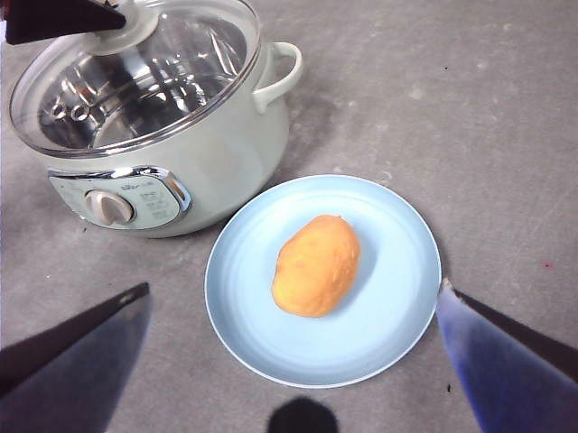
Input: To bring the lid horizontally closer to the potato, is moving it rightward in the image the wrong way? Format: JSON
Output: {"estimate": "no"}
Input: If you moved straight from the lens to each object at the same pace, which trip, to the potato or the lid, would be quicker? Format: JSON
Output: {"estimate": "the potato"}
Input: Would rotating the camera to the left push the lid further from the centre of view? Format: JSON
Output: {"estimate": "no"}
Input: If a photographer sorted just the potato and the lid into near and far layers, would the lid go in the foreground or the background? Format: JSON
Output: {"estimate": "the background"}
Input: If the image is revealed gradually from the bottom up, which of the lid or the potato appears first? Format: JSON
Output: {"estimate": "the potato"}
